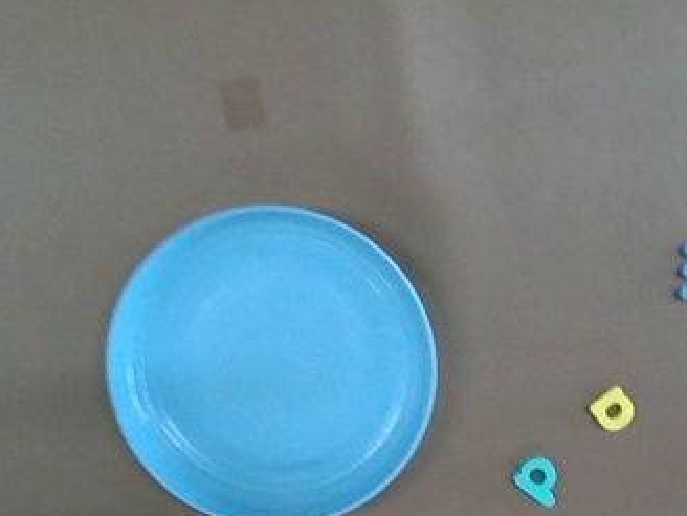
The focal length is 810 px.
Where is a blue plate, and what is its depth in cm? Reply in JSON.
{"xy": [273, 357], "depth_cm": 51.0}
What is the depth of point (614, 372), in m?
0.528
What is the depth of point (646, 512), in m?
0.546
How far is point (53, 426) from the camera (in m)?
0.514
